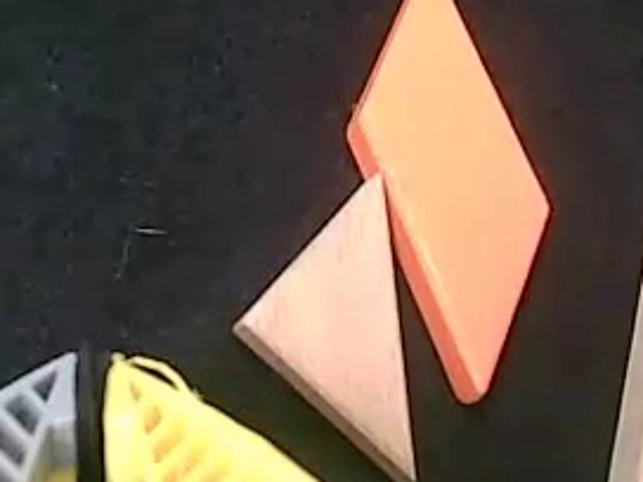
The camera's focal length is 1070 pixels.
depth from camera for the pale wooden triangle at (346, 331)
Answer: About 16.5cm.
depth from camera for the orange parallelogram at (450, 216)
Answer: About 17.7cm.
depth from camera for the point at (459, 178)
Answer: About 17.9cm.
depth from camera for the point at (611, 62)
Answer: About 20.2cm.
depth from camera for the point at (128, 253)
Answer: About 16.7cm.
depth from camera for the point at (239, 256)
Answer: About 17.2cm.
